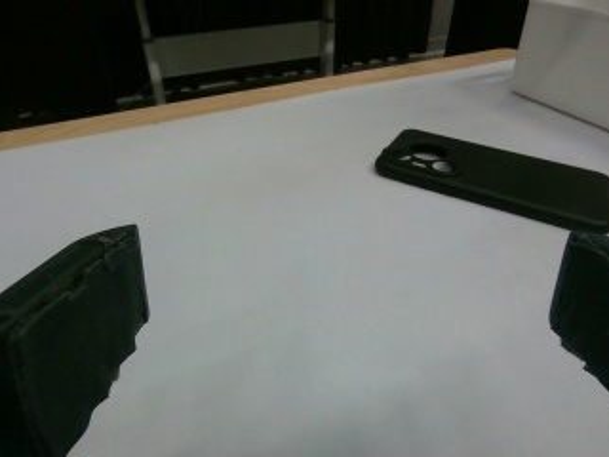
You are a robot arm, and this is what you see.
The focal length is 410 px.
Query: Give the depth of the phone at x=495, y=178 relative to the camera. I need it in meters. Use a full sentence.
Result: Measured from the camera, the phone at x=495, y=178 is 0.298 meters away.
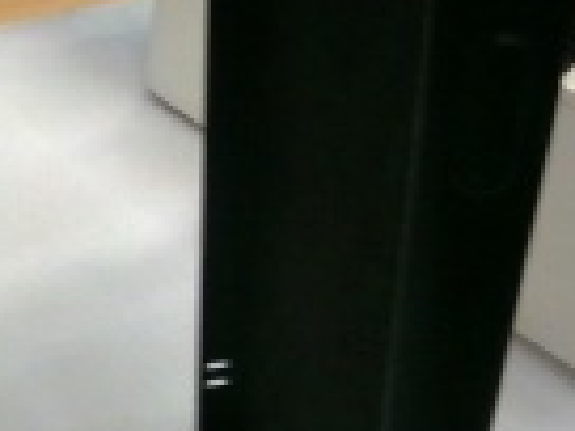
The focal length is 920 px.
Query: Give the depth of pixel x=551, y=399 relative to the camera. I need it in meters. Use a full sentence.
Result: Measured from the camera, pixel x=551, y=399 is 0.329 meters away.
